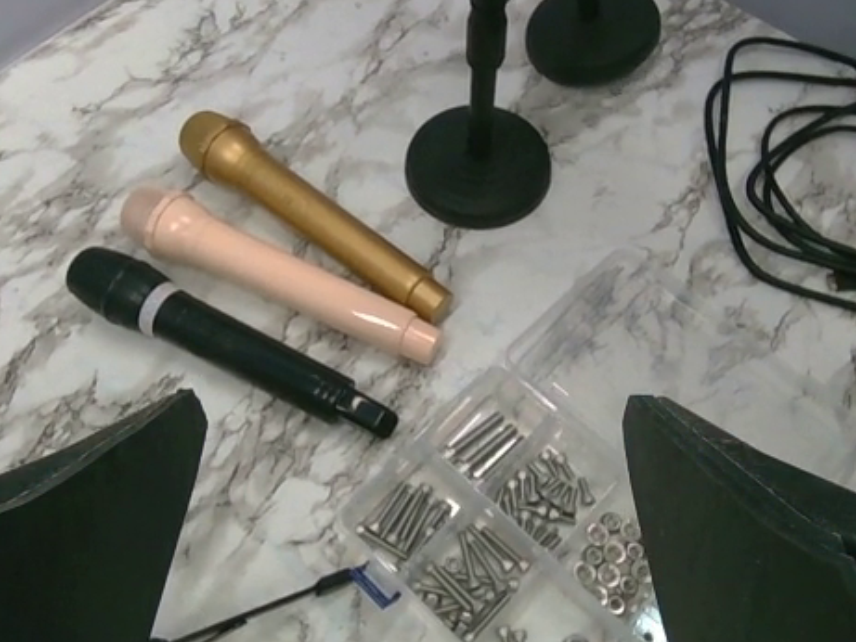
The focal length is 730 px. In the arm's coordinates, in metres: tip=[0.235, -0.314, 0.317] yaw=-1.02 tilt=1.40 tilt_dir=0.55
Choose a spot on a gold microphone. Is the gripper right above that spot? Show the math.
Gold microphone: pixel (218, 143)
Going straight down, the gripper lands at: (429, 621)
Offset right in the image ≈ -0.150 m
Offset up in the image ≈ 0.307 m
Image right, in the arm's axes = (cos(yaw), sin(yaw)) = (cos(-1.02), sin(-1.02)) = (0.523, -0.852)
Image up, in the arm's axes = (-sin(yaw), cos(yaw)) = (0.852, 0.523)
Move = offset right · image right + offset up · image up = -0.150 · (0.523, -0.852) + 0.307 · (0.852, 0.523) = (0.183, 0.288) m
New position = tip + move = (0.235, -0.314) + (0.183, 0.288) = (0.418, -0.026) m
Length of the move = √(0.183² + 0.288²) = 0.341 m
Lined up (within 0.02 m)? 0.341 ≥ 0.02, so no
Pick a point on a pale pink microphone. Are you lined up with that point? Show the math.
Pale pink microphone: pixel (169, 223)
Going straight down, the gripper lands at: (429, 621)
Offset right in the image ≈ -0.174 m
Offset up in the image ≈ 0.241 m
Image right, in the arm's axes = (cos(yaw), sin(yaw)) = (cos(-1.02), sin(-1.02)) = (0.523, -0.852)
Image up, in the arm's axes = (-sin(yaw), cos(yaw)) = (0.852, 0.523)
Move = offset right · image right + offset up · image up = -0.174 · (0.523, -0.852) + 0.241 · (0.852, 0.523) = (0.114, 0.274) m
New position = tip + move = (0.235, -0.314) + (0.114, 0.274) = (0.349, -0.040) m
Length of the move = √(0.114² + 0.274²) = 0.297 m
Lined up (within 0.02 m)? 0.297 ≥ 0.02, so no
